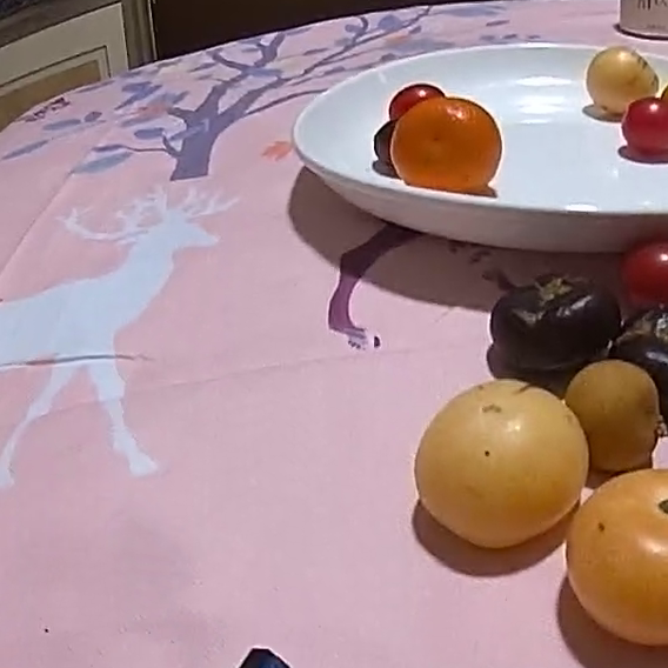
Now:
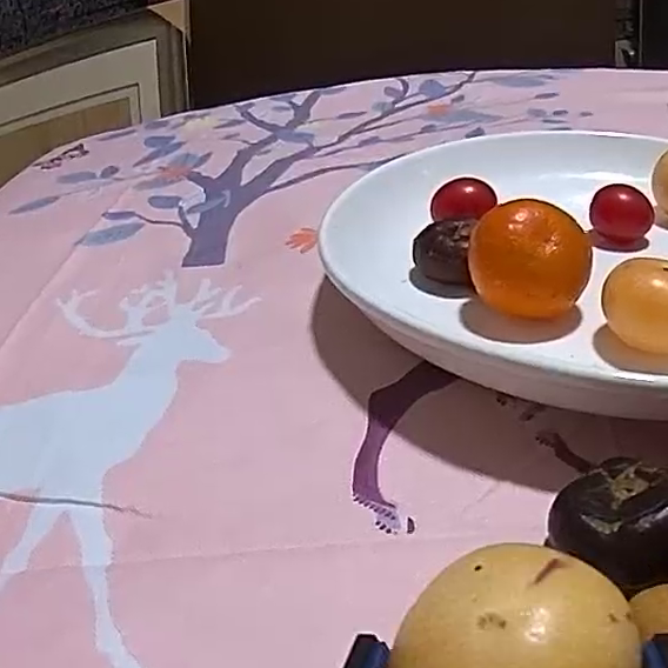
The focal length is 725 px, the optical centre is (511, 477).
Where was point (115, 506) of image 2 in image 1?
[126, 355]
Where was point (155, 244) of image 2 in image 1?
[144, 166]
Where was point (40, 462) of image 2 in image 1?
[56, 334]
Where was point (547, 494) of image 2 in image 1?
[490, 309]
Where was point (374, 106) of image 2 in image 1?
[336, 42]
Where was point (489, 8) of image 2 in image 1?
out of view
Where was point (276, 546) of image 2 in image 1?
[264, 365]
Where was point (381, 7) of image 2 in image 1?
out of view
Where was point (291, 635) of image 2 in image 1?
[277, 424]
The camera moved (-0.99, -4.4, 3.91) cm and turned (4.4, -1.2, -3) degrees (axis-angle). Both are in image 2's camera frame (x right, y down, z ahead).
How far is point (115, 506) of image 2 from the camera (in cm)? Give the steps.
In image 1: (126, 355)
Lens distortion: too large to triangulate
Estimated depth ≈ 20.9 cm
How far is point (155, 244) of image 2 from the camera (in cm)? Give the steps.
In image 1: (144, 166)
Lens distortion: too large to triangulate
Estimated depth ≈ 36.0 cm
